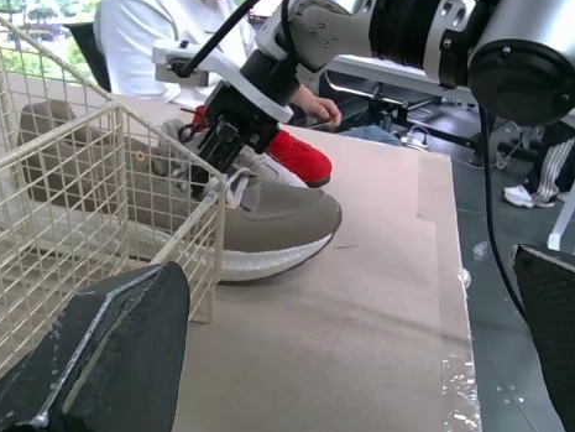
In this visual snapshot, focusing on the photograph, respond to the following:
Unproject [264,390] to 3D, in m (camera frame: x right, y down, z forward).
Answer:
(-0.014, 0.105, 0.289)

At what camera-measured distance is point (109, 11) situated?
1.039 meters

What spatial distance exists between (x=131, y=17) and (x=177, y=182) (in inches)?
32.65

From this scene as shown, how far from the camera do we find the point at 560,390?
0.263 ft

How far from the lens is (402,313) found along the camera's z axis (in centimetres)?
36.8

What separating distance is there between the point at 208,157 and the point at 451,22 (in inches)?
7.70

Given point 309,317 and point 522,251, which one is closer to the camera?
point 522,251

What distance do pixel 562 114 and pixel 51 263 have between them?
36.0 cm

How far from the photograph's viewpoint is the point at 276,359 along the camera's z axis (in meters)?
0.312

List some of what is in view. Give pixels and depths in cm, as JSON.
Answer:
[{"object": "white shirt", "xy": [182, 17], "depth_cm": 108.6}]

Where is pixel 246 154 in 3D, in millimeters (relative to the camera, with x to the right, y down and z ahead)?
(-36, -55, 444)

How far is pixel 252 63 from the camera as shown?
0.370 metres

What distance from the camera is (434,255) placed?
1.464 ft

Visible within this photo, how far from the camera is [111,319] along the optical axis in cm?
6.8

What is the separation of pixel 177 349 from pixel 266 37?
12.49 inches

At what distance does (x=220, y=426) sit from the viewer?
26.3 centimetres

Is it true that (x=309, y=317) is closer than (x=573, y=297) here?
No

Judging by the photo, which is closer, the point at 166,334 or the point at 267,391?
the point at 166,334
